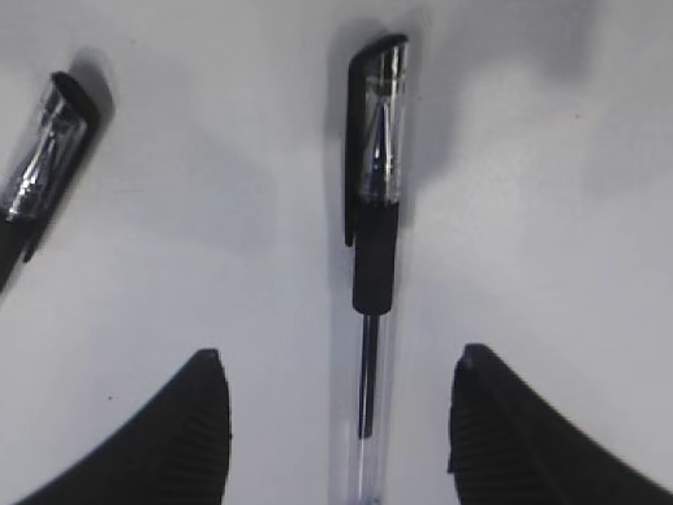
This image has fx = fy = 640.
range to the spot at column 384, row 273	159 mm.
farthest of the spot at column 417, row 290 and the spot at column 648, row 124	The spot at column 417, row 290.
the spot at column 600, row 141 depth estimate	149 mm.
the spot at column 501, row 375 range from camera	103 mm.
lens-to-spot at column 425, row 151 distance	152 mm.
depth to the spot at column 363, row 450	194 mm.
